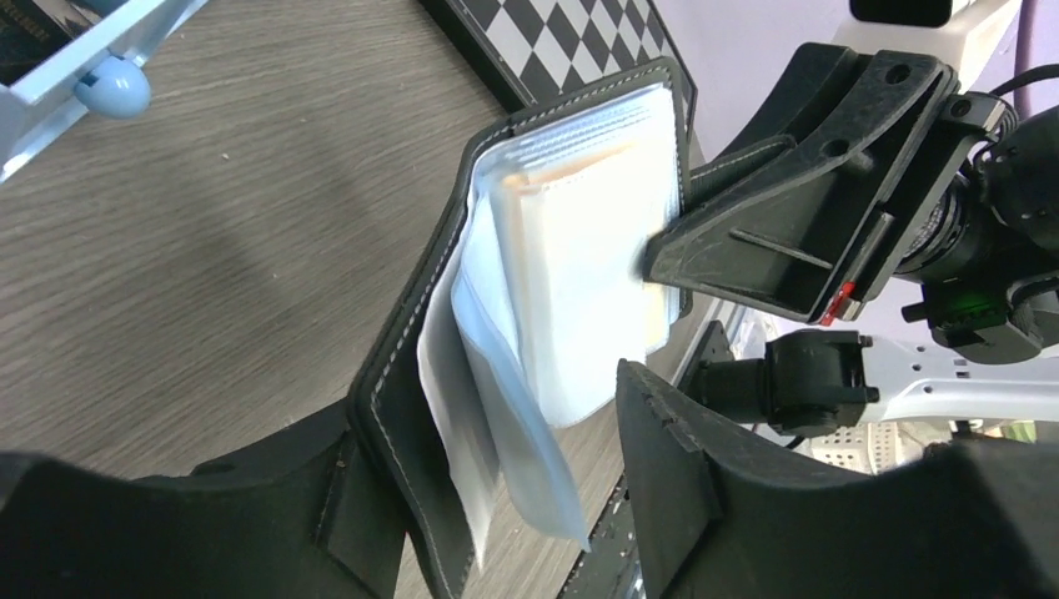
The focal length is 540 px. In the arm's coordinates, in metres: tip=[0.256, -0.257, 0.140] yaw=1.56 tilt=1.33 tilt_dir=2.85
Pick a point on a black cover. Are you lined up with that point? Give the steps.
Black cover: at (413, 376)
Spot straight below the gripper: (295, 408)
Gap right in the picture ≈ -0.046 m (measured in the arm's xy plane; from this camera angle, the point appears right of the landing spot)
Gap up in the picture ≈ -0.011 m (measured in the arm's xy plane; from this camera angle, the point appears above the landing spot)
Picture right, in the arm's axes = (cos(yaw), sin(yaw)) = (cos(1.56), sin(1.56)) = (0.011, 1.000)
Picture up, in the arm's axes = (-sin(yaw), cos(yaw)) = (-1.000, 0.011)
Move = gap right × picture right + gap up × picture up = -0.046 × (0.011, 1.000) + (-0.011) × (-1.000, 0.011) = (0.010, -0.046) m
Goal = tip + move = (0.256, -0.257) + (0.010, -0.046) = (0.266, -0.303) m
Length of the move = √(0.010² + (-0.046)²) = 0.047 m
Lined up (within 0.02 m)? 0.047 ≥ 0.02, so no
